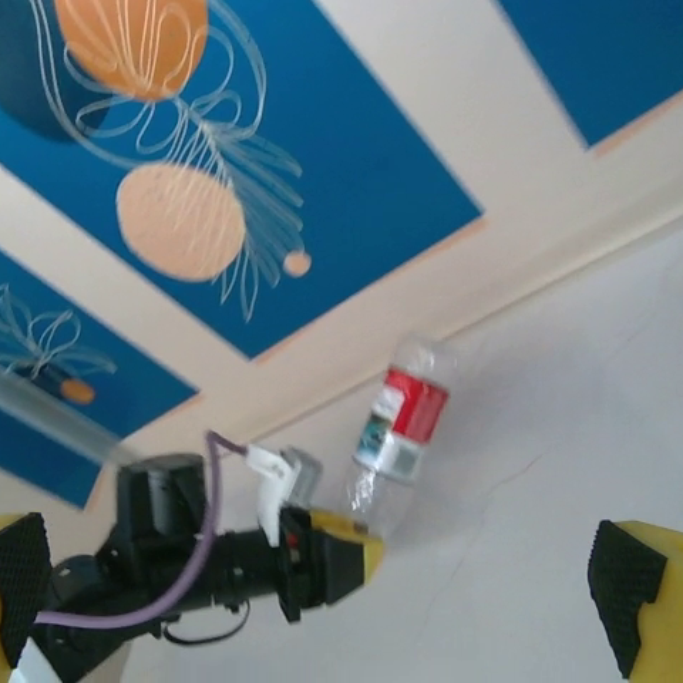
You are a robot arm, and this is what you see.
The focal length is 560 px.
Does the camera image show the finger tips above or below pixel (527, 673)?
Above
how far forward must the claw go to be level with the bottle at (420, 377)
0.350 m
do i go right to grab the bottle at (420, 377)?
Yes
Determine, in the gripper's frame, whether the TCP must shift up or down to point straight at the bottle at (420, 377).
Down
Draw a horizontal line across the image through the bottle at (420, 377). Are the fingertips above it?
No
